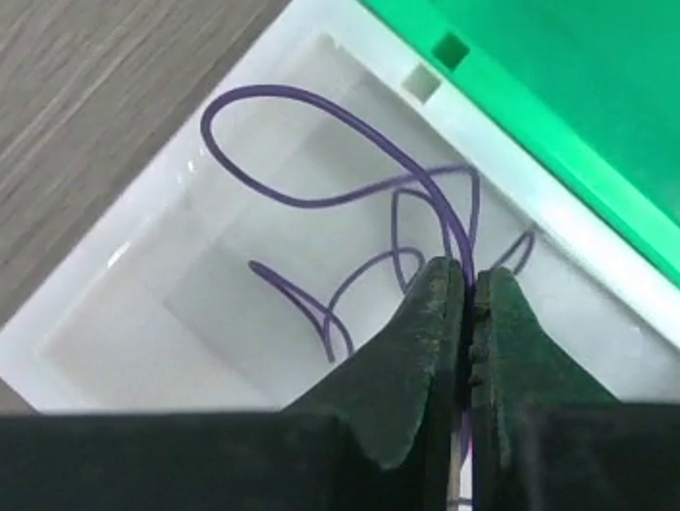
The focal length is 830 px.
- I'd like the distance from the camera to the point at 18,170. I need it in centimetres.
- 29 cm
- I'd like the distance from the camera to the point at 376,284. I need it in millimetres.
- 269 mm
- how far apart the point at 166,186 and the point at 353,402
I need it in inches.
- 8 in
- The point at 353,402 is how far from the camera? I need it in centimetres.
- 9 cm
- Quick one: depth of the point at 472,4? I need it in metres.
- 0.25 m
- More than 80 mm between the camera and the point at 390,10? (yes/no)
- yes
